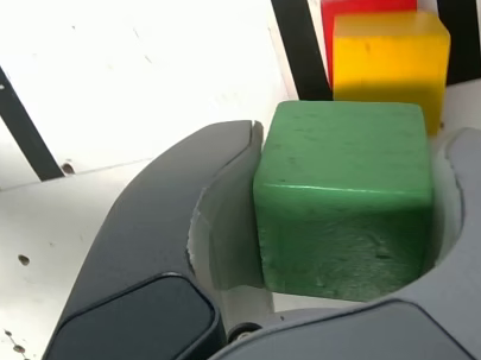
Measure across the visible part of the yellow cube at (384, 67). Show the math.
True size: about 4.0 cm
Endpoints: (334, 62), (446, 75)
Size in the image = sqrt((446 - 334)^2 + (75 - 62)^2) = 113 px
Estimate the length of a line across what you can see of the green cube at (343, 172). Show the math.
True size: about 5.2 cm
Endpoints: (340, 298), (345, 102)
Size in the image = sqrt((345 - 340)^2 + (298 - 102)^2) = 196 px
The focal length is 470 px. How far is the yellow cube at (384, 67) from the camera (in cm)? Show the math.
Distance from the camera = focal length * true size / size in the image = 470 * 4.0 / 113 = 16.6 cm
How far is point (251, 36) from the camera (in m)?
0.250
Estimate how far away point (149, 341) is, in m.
0.065
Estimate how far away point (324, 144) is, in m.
0.115
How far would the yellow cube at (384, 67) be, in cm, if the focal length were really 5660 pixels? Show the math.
Distance from the camera = focal length * true size / size in the image = 5660 * 4.0 / 113 = 200.4 cm
